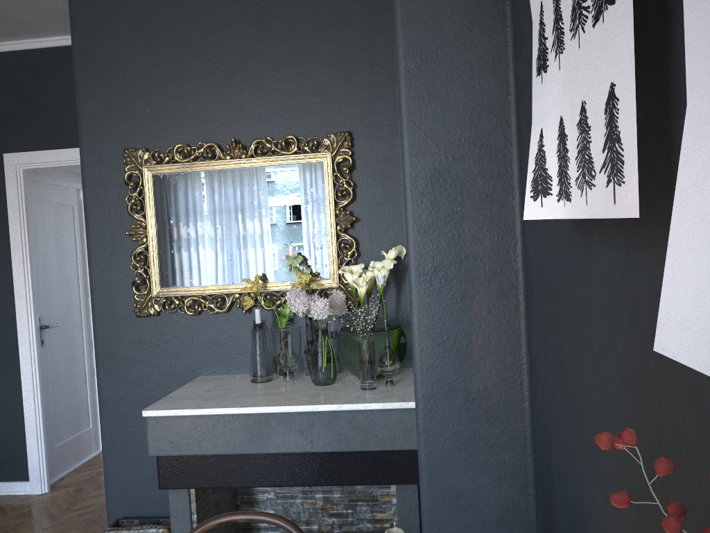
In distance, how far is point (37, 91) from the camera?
4.04 metres

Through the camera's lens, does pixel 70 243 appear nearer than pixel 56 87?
No

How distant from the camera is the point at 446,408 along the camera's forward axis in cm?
163

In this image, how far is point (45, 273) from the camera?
4403mm

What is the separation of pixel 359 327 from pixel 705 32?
213 cm

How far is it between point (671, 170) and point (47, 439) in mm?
4593

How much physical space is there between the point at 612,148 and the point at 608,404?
51 centimetres

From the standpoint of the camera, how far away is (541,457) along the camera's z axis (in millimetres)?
1488

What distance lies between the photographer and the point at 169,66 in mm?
2784

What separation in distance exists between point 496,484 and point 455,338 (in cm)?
40

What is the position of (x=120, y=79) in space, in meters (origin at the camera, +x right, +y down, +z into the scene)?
(-1.07, -0.90, 2.81)

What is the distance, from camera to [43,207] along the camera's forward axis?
442 cm

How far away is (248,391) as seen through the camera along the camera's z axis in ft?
8.01

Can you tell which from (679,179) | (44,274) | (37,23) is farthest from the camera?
(44,274)

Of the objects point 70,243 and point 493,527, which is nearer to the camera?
point 493,527

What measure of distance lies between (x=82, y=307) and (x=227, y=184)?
8.85ft

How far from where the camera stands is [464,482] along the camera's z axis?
5.36 ft

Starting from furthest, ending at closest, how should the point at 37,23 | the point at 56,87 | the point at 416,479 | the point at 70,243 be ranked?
the point at 70,243
the point at 56,87
the point at 37,23
the point at 416,479

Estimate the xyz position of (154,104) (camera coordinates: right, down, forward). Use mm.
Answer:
(-911, -782, 2799)

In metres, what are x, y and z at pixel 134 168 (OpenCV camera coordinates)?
(-1.00, -0.49, 2.79)

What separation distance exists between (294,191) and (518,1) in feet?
4.77

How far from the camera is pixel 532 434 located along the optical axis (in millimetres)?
1596

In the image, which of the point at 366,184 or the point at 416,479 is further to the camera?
the point at 366,184
